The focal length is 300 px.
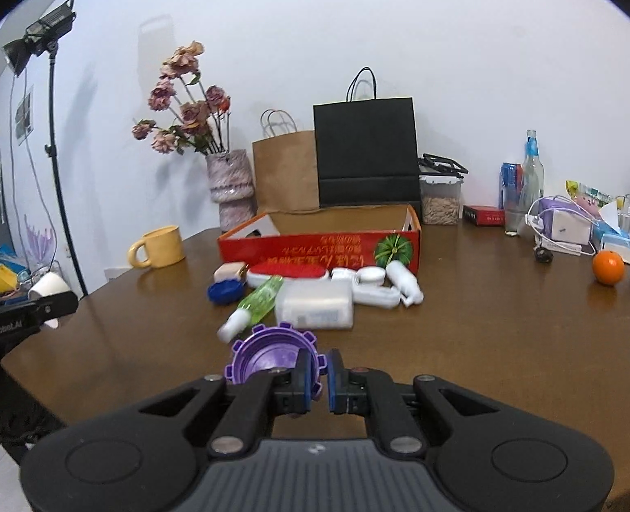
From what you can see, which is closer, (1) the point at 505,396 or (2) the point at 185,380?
(1) the point at 505,396

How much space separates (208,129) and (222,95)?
11.7 cm

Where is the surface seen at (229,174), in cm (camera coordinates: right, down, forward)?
(-24.4, -23.8, 82.9)

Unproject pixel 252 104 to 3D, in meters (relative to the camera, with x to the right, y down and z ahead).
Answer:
(-0.195, -0.480, 0.858)

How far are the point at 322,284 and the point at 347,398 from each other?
26.8 centimetres

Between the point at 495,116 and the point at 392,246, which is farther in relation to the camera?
the point at 495,116

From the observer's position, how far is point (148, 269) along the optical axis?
64.7 cm

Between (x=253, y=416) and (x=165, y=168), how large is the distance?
45.81 inches

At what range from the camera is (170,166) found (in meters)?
1.012

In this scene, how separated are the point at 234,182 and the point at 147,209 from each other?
0.523m

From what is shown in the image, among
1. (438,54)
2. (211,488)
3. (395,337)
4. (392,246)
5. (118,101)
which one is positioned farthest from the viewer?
(118,101)

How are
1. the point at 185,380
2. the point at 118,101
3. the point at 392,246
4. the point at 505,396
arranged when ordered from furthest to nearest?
the point at 118,101 > the point at 392,246 > the point at 185,380 > the point at 505,396

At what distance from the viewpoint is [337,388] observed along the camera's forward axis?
0.095m

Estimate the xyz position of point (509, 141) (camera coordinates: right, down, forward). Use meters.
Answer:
(0.541, -0.337, 0.687)

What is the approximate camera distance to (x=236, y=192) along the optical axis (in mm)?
850

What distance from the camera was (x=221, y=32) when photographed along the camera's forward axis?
789 mm

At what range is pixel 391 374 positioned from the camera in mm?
251

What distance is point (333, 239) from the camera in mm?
456

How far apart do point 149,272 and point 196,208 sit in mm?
462

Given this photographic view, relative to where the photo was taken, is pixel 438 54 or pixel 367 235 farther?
pixel 438 54

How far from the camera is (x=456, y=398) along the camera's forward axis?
0.076m

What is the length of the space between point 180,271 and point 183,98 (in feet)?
2.271

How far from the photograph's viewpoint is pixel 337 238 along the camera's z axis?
45.4 centimetres
